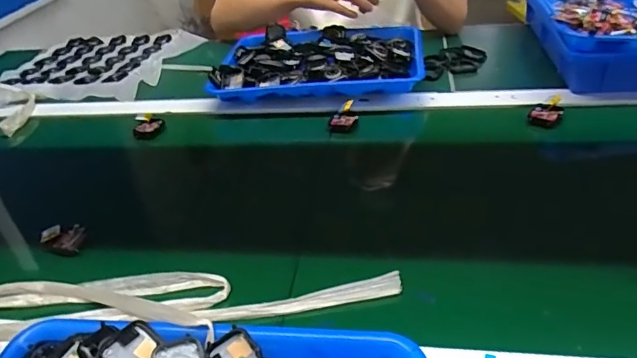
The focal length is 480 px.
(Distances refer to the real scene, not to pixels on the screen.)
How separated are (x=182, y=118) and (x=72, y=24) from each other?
1.564 m

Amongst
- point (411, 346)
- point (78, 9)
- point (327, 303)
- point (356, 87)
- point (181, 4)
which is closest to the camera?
point (411, 346)

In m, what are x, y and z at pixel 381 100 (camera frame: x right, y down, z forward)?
(0.092, -0.116, 0.709)

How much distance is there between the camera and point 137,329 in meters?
0.376

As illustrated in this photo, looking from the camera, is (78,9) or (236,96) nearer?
(236,96)

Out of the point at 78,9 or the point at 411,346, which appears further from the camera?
the point at 78,9

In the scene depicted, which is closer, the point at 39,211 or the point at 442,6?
the point at 442,6

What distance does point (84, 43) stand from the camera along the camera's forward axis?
3.368 feet

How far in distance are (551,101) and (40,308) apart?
636 millimetres

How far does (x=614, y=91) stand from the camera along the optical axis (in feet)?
2.129

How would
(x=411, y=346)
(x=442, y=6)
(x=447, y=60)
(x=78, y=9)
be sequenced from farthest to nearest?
(x=78, y=9)
(x=442, y=6)
(x=447, y=60)
(x=411, y=346)

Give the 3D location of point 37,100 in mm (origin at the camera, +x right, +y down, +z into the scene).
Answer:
(-473, -132, 814)

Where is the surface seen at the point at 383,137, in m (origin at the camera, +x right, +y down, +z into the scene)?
(0.094, -0.061, 0.702)

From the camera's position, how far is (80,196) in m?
1.059

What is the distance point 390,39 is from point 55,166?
70.7cm

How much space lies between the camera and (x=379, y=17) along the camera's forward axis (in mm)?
1004

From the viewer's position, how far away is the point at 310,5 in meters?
0.834

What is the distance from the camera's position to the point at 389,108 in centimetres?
68.6

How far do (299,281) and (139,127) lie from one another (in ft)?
1.256

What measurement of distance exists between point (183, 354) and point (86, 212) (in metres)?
0.834

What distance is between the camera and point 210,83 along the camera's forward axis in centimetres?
73.8

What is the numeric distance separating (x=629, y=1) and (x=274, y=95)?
2.070 ft

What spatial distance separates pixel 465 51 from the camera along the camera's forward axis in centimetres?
79.8
